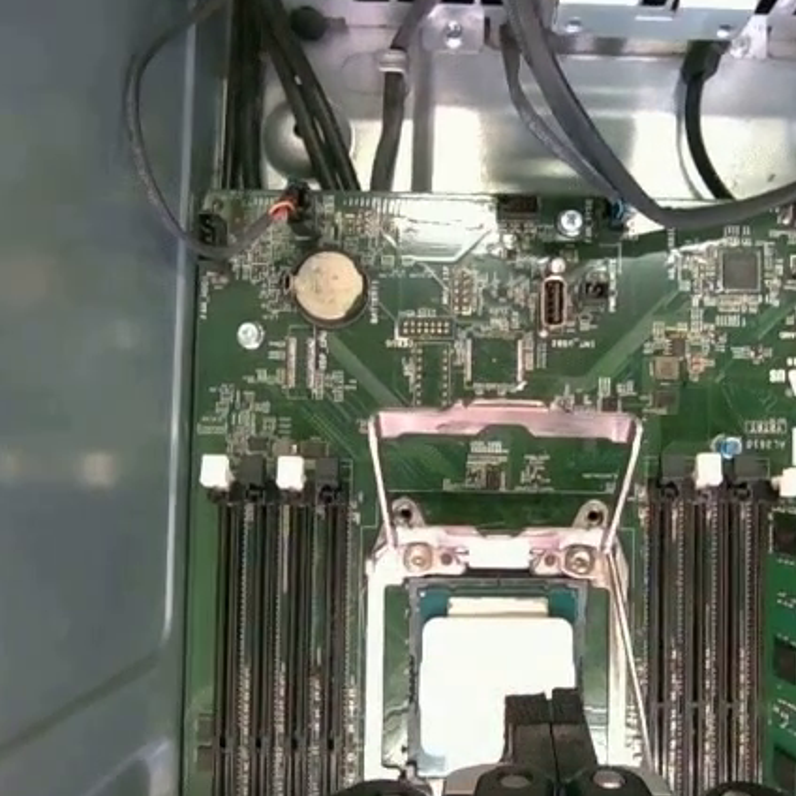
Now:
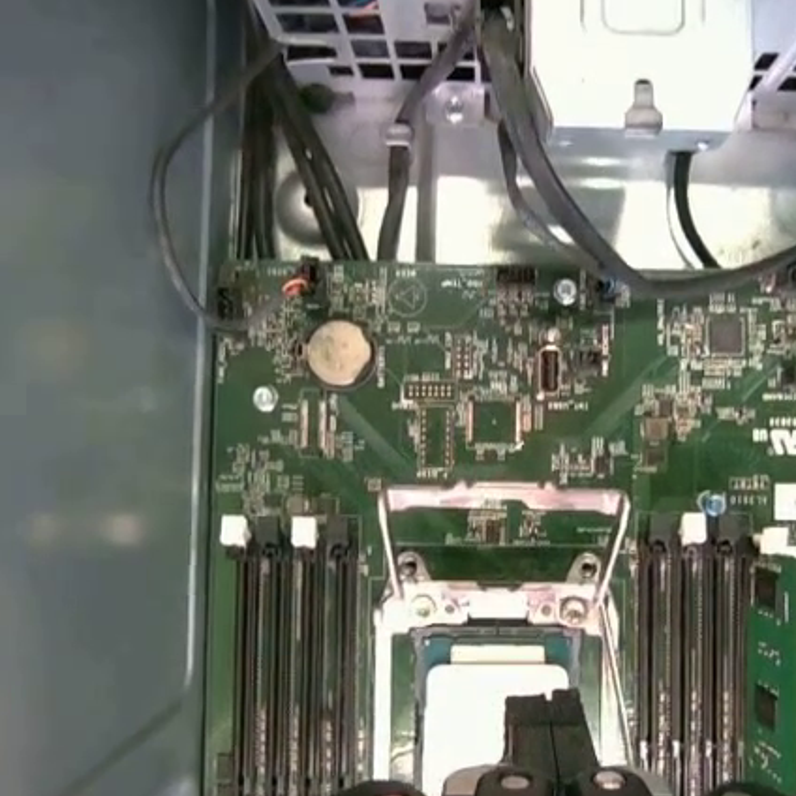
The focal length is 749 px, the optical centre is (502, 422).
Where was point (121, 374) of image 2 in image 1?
[89, 288]
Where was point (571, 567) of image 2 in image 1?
[577, 515]
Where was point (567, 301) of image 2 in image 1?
[572, 233]
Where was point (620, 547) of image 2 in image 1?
[629, 491]
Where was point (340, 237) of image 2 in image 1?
[332, 169]
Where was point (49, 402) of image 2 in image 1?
[3, 300]
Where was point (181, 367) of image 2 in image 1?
[159, 296]
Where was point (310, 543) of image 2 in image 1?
[298, 485]
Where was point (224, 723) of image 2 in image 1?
[205, 681]
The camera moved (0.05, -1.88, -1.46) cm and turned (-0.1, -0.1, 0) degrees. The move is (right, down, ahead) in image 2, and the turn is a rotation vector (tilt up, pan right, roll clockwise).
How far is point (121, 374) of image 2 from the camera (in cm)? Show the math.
Match in image 1: (89, 288)
Lens distortion: small
With the camera's turn undone = (89, 288) rotated by (0.1, 0.1, 0) degrees = (91, 287)
Shift in y = 287 − 374 = -87 px
Pixels from centre = 287 − 422 = -135 px
Depth = (focal length × move down − pixels from centre × move ahead) ÷ shift = (749 × (-1.88) − (-135) × (-1.46)) ÷ (-87) = (-1408.12 − 197.1) ÷ (-87) = -1605.22 ÷ (-87) = 18.5 cm
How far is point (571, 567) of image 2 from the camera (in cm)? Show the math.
Match in image 1: (577, 515)
Lens distortion: small
With the camera's turn undone = (577, 515) rotated by (0.1, 0.1, 0) degrees = (578, 514)
Shift in y = 514 − 567 = -53 px
Pixels from centre = 514 − 422 = 92 px
Depth = (focal length × move down − pixels from centre × move ahead) ÷ shift = (749 × (-1.88) − 92 × (-1.46)) ÷ (-53) = (-1408.12 − (-134.32)) ÷ (-53) = -1273.8 ÷ (-53) = 24.0 cm
